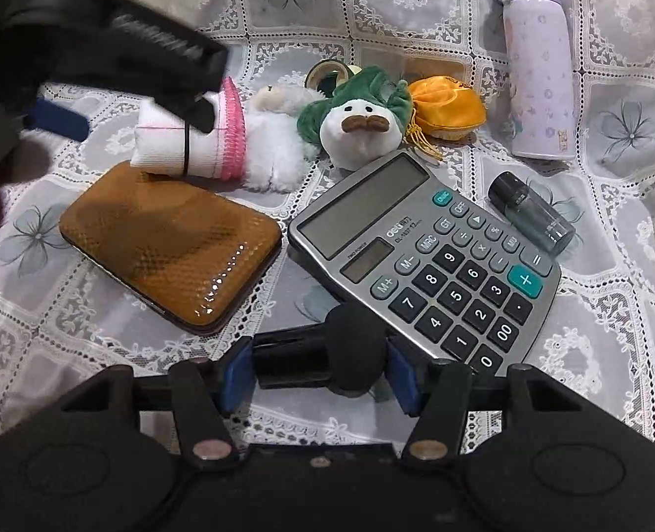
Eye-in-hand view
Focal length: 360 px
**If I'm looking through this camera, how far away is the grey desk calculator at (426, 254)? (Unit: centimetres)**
In camera coordinates, the grey desk calculator at (426, 254) has a depth of 21.1 centimetres.

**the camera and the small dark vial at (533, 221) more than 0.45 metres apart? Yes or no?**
no

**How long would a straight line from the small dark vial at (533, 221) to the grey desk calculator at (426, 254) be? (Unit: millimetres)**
The segment joining the small dark vial at (533, 221) and the grey desk calculator at (426, 254) has a length of 91 millimetres.

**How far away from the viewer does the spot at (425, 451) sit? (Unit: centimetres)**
The z-distance from the camera to the spot at (425, 451) is 5.7 centimetres.

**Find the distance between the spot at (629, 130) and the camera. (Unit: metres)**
From where the picture was taken, the spot at (629, 130) is about 0.266 metres away.

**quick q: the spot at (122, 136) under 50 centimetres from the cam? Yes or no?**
yes

